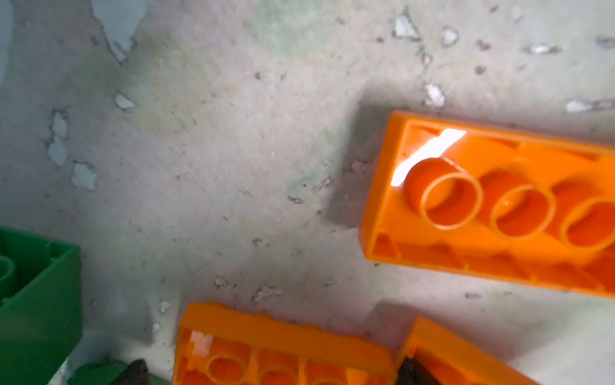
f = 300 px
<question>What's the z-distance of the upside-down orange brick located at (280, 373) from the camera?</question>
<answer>about 94 mm</answer>
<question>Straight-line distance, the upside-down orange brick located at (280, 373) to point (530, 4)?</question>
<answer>about 108 mm</answer>
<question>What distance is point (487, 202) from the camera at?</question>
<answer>about 75 mm</answer>
